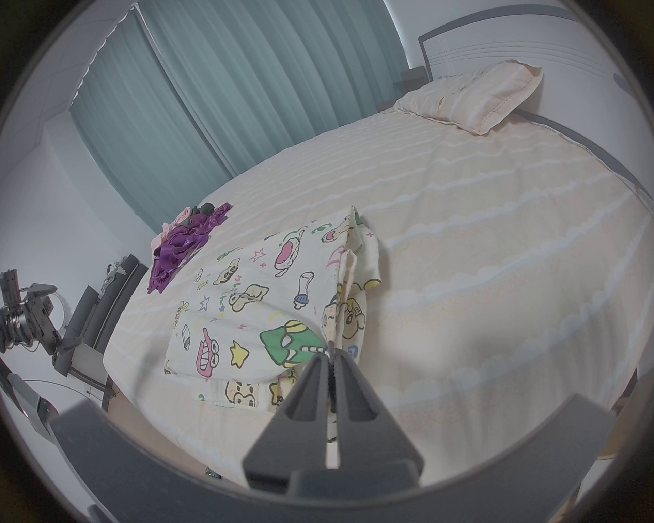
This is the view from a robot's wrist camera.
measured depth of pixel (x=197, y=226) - 55.2 centimetres
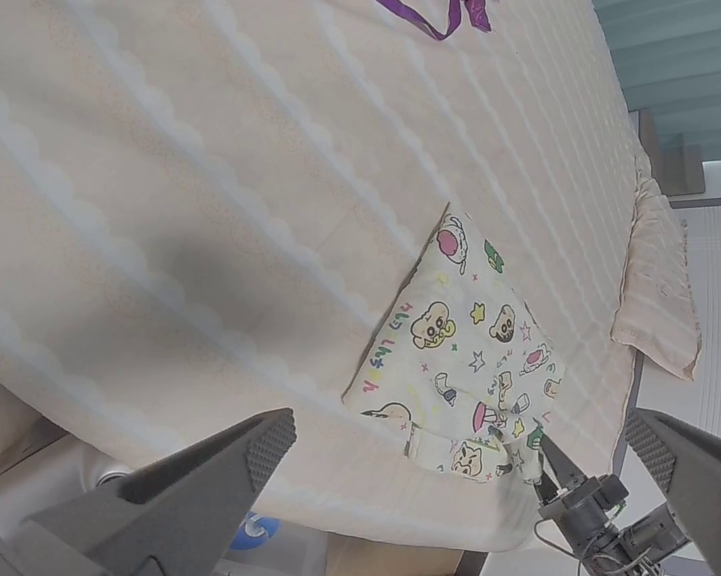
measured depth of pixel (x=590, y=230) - 62.7 centimetres
